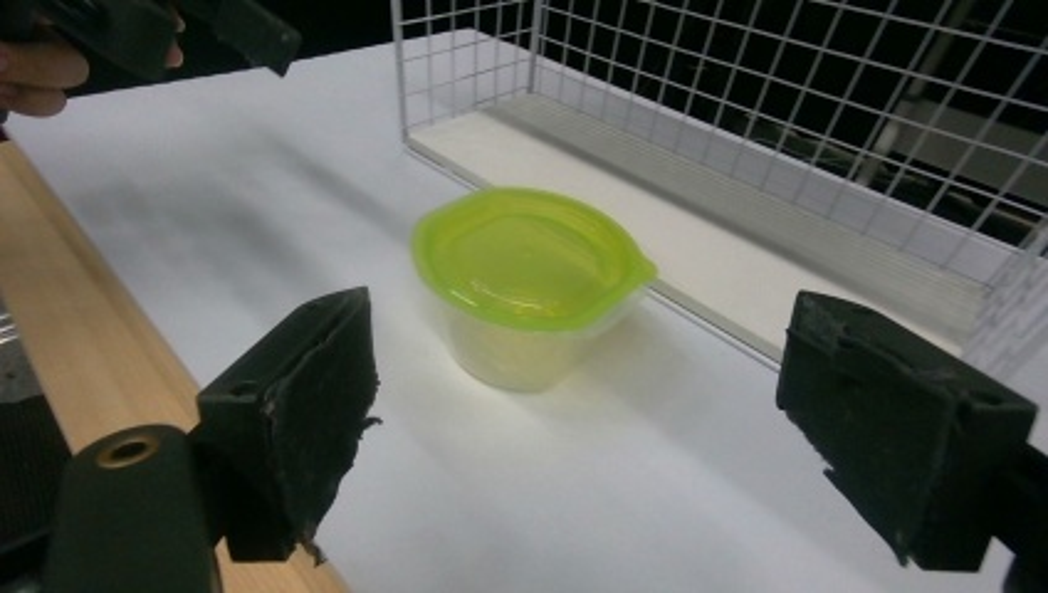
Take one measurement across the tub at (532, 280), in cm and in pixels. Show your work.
Physical size ≈ 10.1 cm
Edges: (447, 344), (585, 206)
Size in pixels = sqrt((585 - 447)^2 + (344 - 206)^2) = 195 px
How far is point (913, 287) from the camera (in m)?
0.338
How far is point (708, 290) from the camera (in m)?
0.317
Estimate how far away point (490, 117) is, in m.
0.470
